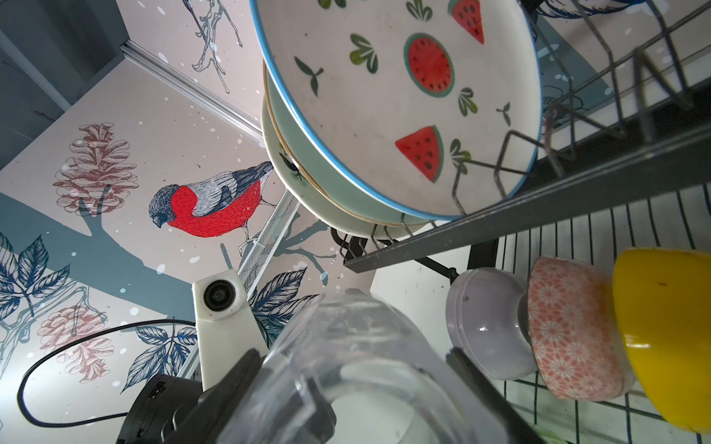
the surface at (73,224) distance from lens: 0.60 m
the surface at (578,202) or the surface at (231,26) farther away: the surface at (231,26)
more remote of the surface at (158,103) and the surface at (373,74): the surface at (158,103)
the surface at (141,228) farther than the surface at (271,53) by: 0.54 m
